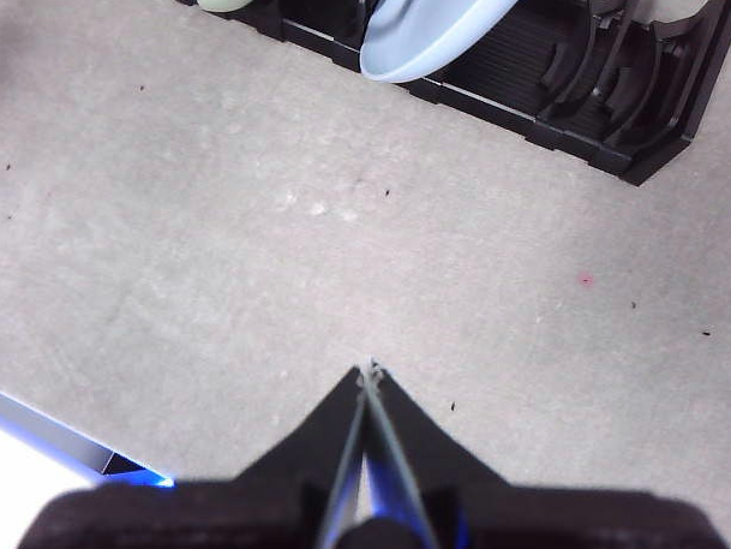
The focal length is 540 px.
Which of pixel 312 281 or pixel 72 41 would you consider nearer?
pixel 312 281

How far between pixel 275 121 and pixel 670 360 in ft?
1.124

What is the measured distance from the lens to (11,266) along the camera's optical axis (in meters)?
0.417

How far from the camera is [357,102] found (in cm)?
43.0

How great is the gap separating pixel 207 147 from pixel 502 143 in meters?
0.230

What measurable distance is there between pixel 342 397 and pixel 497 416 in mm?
299

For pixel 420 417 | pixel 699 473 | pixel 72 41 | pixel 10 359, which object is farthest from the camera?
pixel 72 41

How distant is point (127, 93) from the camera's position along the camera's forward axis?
1.435 ft

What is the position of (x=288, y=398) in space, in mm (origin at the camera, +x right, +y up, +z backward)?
(-55, -89, -391)

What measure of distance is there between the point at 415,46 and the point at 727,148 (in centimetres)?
25.9

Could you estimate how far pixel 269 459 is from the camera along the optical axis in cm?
8.5

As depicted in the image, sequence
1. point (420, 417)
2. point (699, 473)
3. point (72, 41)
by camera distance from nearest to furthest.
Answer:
point (420, 417)
point (699, 473)
point (72, 41)

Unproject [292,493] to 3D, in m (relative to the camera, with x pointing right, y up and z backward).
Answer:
(-0.008, -0.023, -0.056)

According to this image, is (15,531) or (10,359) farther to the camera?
(10,359)

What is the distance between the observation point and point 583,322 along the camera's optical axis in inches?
15.36

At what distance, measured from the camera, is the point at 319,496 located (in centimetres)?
6.8

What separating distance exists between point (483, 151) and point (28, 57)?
1.242 feet

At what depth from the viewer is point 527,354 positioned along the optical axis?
1.274 feet

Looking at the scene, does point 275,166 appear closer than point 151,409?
No

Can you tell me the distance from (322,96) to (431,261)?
158 mm

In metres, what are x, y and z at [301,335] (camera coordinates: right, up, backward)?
(-0.047, -0.045, -0.398)

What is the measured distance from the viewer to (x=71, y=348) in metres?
0.403

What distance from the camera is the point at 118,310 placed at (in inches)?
16.02
